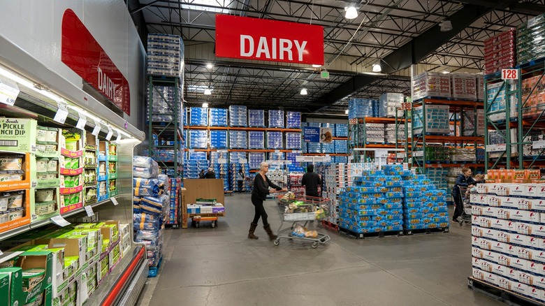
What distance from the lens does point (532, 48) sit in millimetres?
7406

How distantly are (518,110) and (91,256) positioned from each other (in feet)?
30.3

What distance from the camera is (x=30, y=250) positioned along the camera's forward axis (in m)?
1.78

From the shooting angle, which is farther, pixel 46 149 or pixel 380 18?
pixel 380 18

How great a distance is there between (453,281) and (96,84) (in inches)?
263

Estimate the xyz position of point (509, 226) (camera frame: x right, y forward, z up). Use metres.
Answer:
(2.80, 3.63, -0.87)

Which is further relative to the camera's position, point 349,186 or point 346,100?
point 346,100

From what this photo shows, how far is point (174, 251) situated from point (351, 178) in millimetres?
4486

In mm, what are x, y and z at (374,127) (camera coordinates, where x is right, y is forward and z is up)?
(4894, 14719, 1219)

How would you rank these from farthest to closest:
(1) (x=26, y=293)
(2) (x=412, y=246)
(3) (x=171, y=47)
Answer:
(3) (x=171, y=47), (2) (x=412, y=246), (1) (x=26, y=293)

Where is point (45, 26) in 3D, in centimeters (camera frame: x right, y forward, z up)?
(-288, 390, 160)

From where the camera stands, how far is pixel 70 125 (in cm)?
238

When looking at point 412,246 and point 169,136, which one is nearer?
point 412,246

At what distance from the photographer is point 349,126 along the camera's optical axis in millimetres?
16453

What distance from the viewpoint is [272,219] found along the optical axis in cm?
960

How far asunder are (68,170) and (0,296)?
113cm

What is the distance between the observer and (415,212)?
7.23 meters

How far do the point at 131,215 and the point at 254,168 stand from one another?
15795mm

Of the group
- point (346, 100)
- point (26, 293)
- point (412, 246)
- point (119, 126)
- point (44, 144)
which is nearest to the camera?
point (26, 293)

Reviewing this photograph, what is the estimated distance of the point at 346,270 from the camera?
15.6 ft

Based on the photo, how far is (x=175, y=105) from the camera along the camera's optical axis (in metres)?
9.65

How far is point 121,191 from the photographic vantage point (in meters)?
3.68

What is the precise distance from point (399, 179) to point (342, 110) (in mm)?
23446
